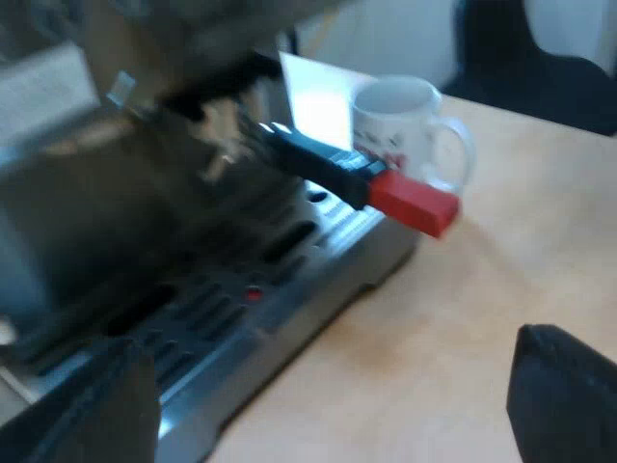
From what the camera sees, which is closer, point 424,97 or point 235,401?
point 235,401

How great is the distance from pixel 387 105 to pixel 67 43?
385mm

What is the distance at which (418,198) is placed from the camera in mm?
301

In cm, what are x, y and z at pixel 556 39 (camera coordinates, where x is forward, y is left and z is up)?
(118.7, -48.3, 41.7)

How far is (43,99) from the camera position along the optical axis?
0.221 metres

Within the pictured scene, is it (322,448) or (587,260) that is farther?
(587,260)

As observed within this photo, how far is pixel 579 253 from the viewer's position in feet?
1.601

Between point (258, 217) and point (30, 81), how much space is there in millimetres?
260

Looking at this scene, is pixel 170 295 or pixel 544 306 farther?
pixel 544 306

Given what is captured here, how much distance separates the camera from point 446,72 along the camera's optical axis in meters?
1.439

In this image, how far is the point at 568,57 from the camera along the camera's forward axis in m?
1.075

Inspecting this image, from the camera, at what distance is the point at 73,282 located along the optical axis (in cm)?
39.6

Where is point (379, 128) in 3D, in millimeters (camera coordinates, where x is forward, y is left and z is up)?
(507, -54, 102)

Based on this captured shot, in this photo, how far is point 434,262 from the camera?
0.492 m

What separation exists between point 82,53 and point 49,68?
15mm

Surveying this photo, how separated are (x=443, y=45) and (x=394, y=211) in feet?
4.047

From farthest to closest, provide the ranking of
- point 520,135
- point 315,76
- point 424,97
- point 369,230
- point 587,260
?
point 315,76
point 520,135
point 424,97
point 587,260
point 369,230

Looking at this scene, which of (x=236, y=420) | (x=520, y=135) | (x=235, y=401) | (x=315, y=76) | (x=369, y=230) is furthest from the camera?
(x=315, y=76)

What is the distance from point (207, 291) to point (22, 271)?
4.53 inches

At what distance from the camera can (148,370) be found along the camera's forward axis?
0.115 m

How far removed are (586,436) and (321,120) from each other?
62.6 centimetres

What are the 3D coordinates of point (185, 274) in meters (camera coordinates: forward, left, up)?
(0.421, 0.094, -0.020)

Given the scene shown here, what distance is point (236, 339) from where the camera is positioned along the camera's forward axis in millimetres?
372
